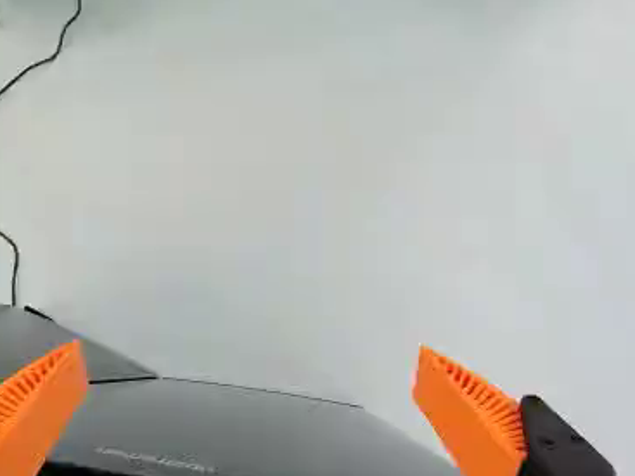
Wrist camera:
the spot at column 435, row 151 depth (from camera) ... 114.1 centimeters
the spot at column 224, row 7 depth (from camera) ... 125.6 centimeters
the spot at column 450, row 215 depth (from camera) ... 109.0 centimeters
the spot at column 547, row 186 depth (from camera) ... 112.3 centimeters
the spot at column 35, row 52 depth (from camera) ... 119.0 centimeters
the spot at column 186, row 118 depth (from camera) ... 114.3 centimeters
